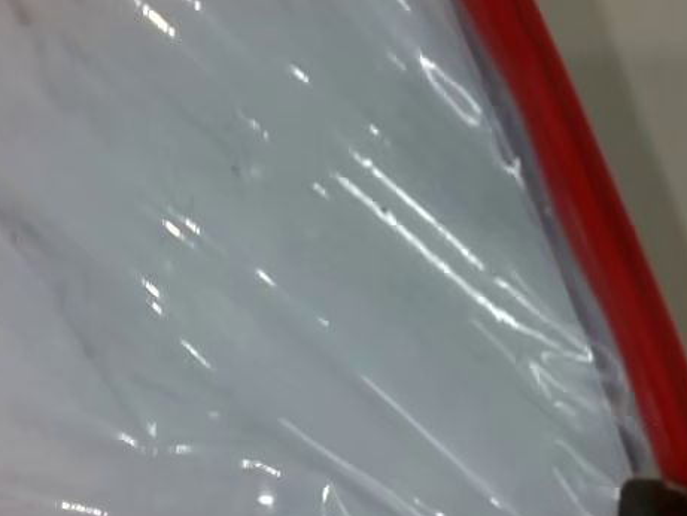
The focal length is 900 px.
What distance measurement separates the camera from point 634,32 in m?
0.162

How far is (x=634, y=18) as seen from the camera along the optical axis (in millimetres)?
163

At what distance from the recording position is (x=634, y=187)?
15.9cm

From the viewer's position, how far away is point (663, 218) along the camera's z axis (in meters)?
0.156

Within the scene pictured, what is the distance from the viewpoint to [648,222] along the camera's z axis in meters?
0.157
